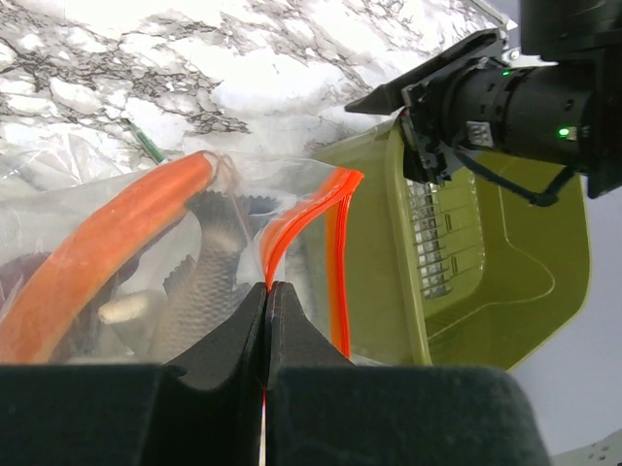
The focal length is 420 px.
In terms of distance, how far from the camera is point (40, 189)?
12.40 inches

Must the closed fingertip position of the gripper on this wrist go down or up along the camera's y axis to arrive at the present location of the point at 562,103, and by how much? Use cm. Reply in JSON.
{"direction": "up", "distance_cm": 8.9}

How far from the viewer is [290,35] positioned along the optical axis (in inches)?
18.85

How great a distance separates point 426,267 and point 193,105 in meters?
0.371

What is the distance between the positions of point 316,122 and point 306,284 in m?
0.190

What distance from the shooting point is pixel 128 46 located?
36.3cm

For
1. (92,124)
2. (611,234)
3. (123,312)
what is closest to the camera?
(123,312)

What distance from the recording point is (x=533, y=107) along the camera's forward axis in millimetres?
241

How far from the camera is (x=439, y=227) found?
609 millimetres

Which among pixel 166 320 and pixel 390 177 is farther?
pixel 390 177

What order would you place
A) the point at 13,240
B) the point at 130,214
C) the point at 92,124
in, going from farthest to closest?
the point at 92,124 → the point at 13,240 → the point at 130,214

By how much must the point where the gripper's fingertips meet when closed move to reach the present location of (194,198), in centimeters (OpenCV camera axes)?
(-4.8, -3.9, 7.6)

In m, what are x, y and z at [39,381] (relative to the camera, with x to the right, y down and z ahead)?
(-0.022, 0.012, 0.033)

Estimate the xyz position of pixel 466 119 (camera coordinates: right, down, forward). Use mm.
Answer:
(103, -75, 285)

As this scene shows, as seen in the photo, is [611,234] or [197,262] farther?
[611,234]

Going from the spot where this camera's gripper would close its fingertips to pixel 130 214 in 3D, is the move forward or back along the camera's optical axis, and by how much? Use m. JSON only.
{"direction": "forward", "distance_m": 0.064}

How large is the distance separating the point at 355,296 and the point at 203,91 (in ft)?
0.803

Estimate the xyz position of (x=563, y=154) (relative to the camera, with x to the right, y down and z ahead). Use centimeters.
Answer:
(13.8, -4.3, 23.6)

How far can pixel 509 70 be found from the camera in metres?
0.266

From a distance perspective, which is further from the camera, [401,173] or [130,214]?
[401,173]

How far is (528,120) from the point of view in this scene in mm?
246

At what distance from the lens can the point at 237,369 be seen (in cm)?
7.4

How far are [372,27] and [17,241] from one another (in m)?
0.493

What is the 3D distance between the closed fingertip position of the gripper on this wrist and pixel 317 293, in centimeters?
32.8

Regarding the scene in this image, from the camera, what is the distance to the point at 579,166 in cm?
23.5

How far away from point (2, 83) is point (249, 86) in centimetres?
22.0

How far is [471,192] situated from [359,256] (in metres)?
0.353
